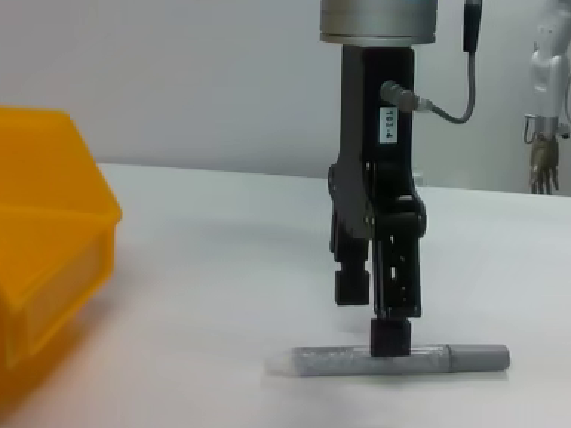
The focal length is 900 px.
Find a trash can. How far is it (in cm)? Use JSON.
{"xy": [9, 202], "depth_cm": 54.7}
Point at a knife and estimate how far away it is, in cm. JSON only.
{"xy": [401, 365], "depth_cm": 47.9}
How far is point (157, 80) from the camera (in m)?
0.850
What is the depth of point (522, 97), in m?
2.575
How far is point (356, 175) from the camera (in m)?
0.431
